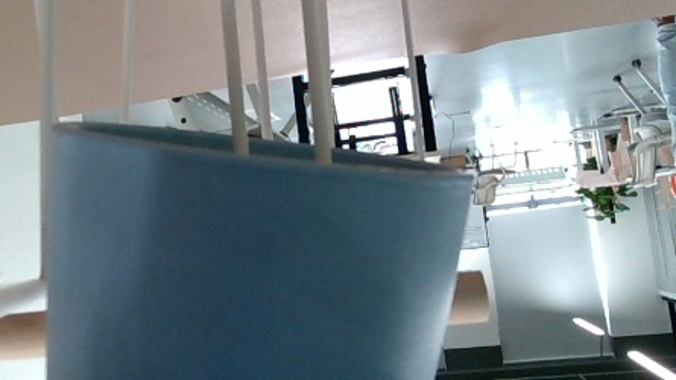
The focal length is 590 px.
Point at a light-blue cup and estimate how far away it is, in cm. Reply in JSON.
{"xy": [248, 319], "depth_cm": 7.9}
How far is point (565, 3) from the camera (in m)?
0.461
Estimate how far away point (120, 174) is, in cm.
7.9
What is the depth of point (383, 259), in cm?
8.3
